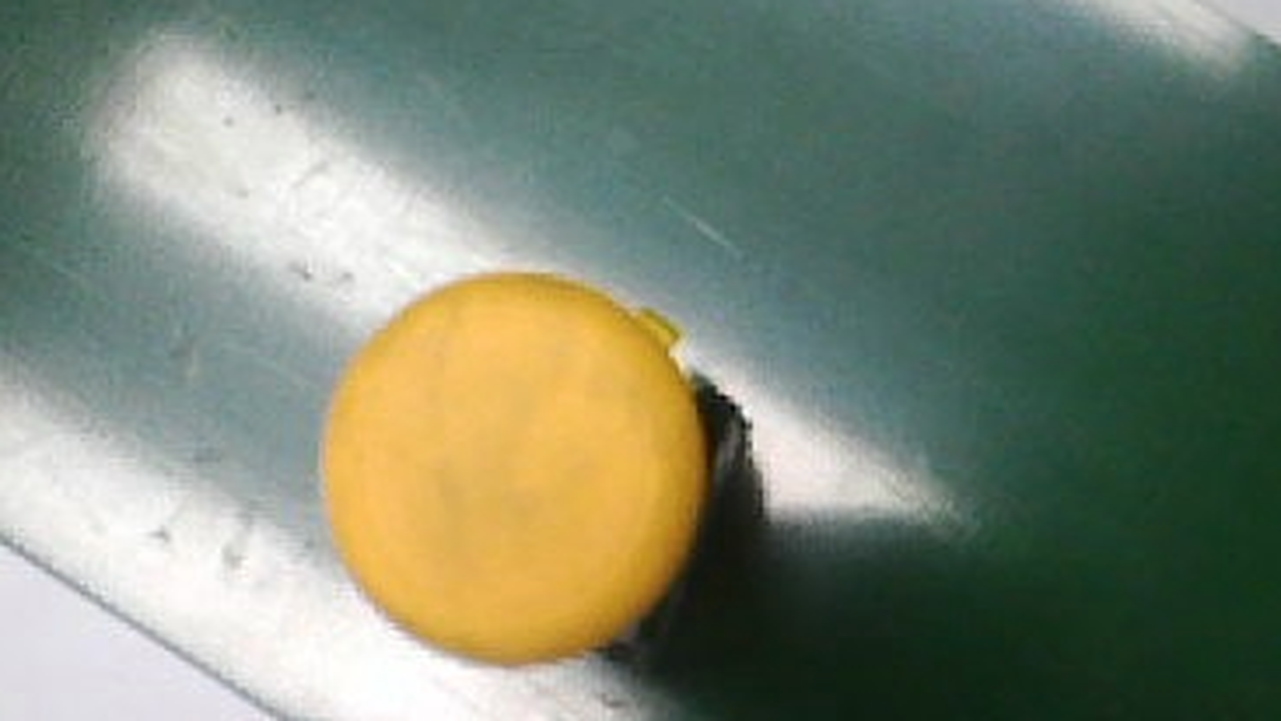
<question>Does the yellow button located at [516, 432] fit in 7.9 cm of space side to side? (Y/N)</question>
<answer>Y</answer>
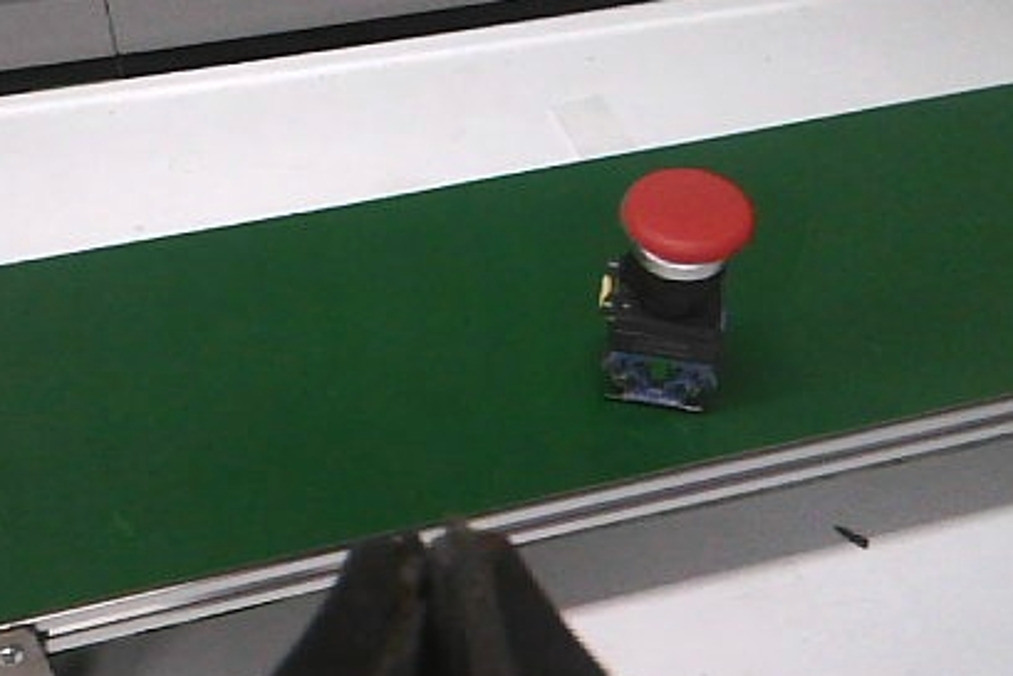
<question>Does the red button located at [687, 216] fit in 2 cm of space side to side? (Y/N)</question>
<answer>N</answer>
